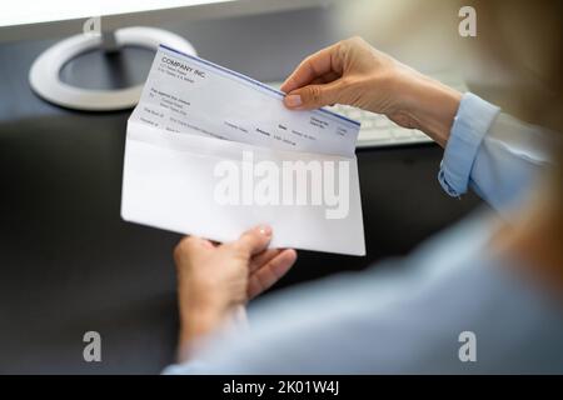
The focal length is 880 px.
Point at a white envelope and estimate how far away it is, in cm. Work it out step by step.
Pixel: (234, 166)
Endpoints: (129, 121), (359, 209)
Apparent size = √((359 − 129)² + (209 − 121)²) = 246 px
Actual size ≈ 23.7 cm
Depth = focal length × actual size ÷ apparent size = 880 × 23.7 ÷ 246 = 84.8 cm
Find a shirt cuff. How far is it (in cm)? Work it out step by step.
Pixel: (464, 143)
Endpoints: (448, 194), (479, 98)
Apparent size = √((479 − 448)² + (194 − 98)²) = 101 px
Actual size ≈ 9.9 cm
Depth = focal length × actual size ÷ apparent size = 880 × 9.9 ÷ 101 = 86.3 cm
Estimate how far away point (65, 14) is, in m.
0.973
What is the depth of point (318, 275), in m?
0.867
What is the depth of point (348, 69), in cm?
89.9
